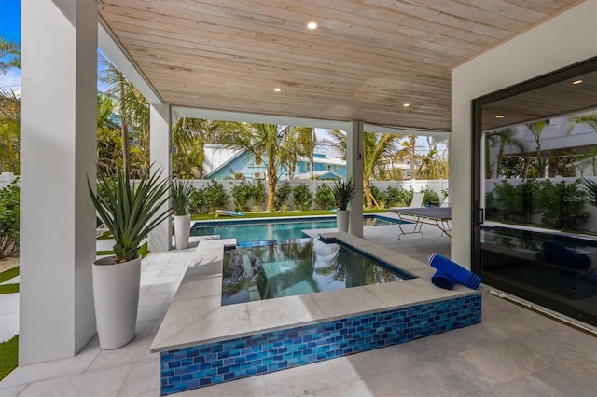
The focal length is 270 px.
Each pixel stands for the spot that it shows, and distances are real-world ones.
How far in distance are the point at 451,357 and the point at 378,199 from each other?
39.6 ft

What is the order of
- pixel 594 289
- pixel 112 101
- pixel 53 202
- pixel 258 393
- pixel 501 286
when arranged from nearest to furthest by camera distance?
pixel 258 393 < pixel 53 202 < pixel 594 289 < pixel 501 286 < pixel 112 101

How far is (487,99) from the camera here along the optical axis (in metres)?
3.44

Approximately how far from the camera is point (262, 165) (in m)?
12.6

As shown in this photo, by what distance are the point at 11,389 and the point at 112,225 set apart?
1.18 m

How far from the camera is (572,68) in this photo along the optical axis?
2.59 metres

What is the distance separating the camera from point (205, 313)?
212cm

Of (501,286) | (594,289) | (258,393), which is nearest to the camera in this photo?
(258,393)

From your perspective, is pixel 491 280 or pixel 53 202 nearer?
pixel 53 202

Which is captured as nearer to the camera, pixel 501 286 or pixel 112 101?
pixel 501 286

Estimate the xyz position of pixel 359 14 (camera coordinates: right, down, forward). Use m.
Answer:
(0.60, -1.81, 2.65)

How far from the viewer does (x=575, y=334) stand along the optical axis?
7.78ft

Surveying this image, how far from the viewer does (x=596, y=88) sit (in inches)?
97.4

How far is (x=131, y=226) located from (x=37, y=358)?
1122 millimetres

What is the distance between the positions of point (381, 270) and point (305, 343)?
1978mm

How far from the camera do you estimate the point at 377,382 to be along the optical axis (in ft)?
5.93

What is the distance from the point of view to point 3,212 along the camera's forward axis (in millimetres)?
4105

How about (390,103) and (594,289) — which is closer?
(594,289)

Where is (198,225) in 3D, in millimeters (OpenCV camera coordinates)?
(-3265, 896, 8766)

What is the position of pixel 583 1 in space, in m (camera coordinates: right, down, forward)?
(2.62, -1.81, 2.47)

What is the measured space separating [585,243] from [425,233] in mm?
4865

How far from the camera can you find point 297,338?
1992 millimetres

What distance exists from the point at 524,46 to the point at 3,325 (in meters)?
5.97
